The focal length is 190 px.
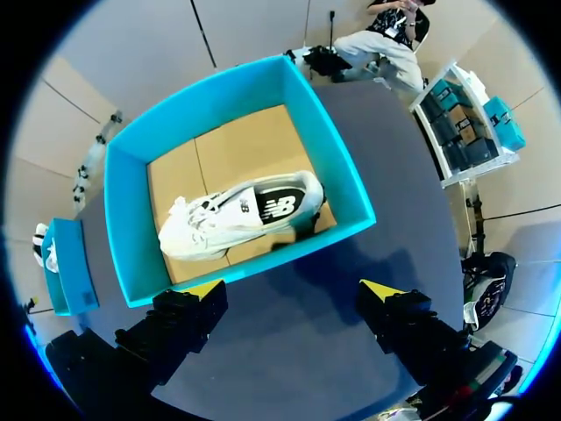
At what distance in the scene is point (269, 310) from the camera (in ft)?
1.030

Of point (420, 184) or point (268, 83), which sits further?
point (420, 184)

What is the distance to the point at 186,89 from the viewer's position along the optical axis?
211mm

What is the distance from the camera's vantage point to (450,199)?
1.178 metres

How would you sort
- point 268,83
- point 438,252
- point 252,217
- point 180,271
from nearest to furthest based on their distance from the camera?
1. point 252,217
2. point 268,83
3. point 180,271
4. point 438,252

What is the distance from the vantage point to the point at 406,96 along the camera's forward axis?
1.269 metres

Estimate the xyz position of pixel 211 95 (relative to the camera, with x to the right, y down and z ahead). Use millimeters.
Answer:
(-141, -211, 250)

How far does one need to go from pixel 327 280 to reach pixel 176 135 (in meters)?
0.417

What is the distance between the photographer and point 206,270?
31.2 cm

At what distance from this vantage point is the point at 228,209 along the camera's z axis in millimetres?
234

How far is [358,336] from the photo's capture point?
311 mm

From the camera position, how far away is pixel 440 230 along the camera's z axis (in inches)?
13.53

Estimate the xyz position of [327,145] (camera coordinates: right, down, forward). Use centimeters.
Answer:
(4.7, -9.6, 23.6)

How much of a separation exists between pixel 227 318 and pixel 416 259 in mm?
418

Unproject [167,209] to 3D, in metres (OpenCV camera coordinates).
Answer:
(-0.259, -0.014, 0.321)

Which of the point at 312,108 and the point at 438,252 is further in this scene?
the point at 438,252

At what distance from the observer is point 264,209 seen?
281 mm

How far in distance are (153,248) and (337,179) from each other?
364 millimetres

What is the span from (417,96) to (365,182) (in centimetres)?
155.6

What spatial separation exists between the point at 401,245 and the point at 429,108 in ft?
4.877

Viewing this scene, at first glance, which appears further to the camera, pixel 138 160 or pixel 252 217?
pixel 138 160

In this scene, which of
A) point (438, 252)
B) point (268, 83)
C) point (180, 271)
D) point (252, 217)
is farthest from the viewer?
point (438, 252)

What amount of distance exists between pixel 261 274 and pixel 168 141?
1.096 feet
